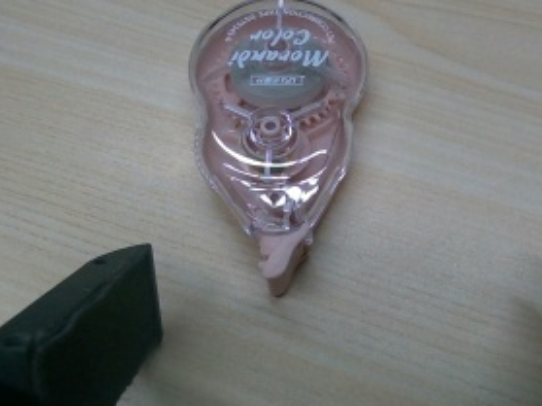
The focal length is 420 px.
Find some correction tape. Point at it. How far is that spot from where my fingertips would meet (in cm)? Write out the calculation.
Where the fingertips would meet: at (353, 257), depth ≈ 11.2 cm
Correction tape: at (278, 53), depth ≈ 11.8 cm
Ahead = object depth − fingertip depth = 11.8 − 11.2 = 0.6 cm
Right of the fingertips ≈ -2.0 cm
Down from the fingertips ≈ -5.7 cm
Straight-line distance = √(ahead² + right² + down²) = √(0.6² + (-2.0)² + (-5.7)²) = 6.1 cm
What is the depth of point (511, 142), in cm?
12.5
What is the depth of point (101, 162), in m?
0.122
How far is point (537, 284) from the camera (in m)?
0.106
